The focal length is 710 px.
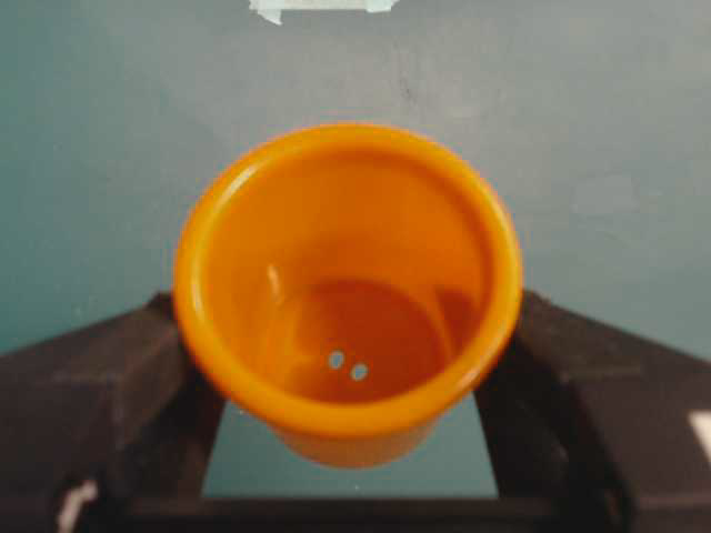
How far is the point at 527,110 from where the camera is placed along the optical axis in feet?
0.980

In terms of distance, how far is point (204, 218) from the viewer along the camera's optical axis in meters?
0.117

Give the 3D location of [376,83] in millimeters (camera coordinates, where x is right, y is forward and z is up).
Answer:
(15, 310, 78)

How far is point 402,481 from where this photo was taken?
0.704 feet

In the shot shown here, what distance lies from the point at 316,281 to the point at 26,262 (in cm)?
15.7

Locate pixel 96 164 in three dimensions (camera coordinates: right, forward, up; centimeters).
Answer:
(-10.1, 29.0, 4.0)

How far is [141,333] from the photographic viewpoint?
10.5 cm

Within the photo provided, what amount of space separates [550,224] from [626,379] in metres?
0.185

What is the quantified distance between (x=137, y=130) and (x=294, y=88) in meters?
0.070

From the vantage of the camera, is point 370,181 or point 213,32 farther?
point 213,32

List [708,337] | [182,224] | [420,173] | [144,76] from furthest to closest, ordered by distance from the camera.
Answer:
[144,76]
[182,224]
[708,337]
[420,173]

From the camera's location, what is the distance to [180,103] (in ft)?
1.010

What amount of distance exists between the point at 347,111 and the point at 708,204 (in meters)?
0.147

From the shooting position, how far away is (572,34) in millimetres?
325

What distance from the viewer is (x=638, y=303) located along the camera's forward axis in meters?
0.244

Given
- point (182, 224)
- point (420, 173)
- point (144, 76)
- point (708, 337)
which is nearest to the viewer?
point (420, 173)

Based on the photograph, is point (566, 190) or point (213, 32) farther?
point (213, 32)

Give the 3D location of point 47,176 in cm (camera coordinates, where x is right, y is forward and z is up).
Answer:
(-12.1, 28.7, 3.5)

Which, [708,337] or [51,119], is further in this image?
[51,119]

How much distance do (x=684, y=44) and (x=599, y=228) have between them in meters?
0.120

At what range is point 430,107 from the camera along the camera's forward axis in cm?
30.2

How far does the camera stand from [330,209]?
0.452 ft

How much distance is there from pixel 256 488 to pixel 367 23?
218mm
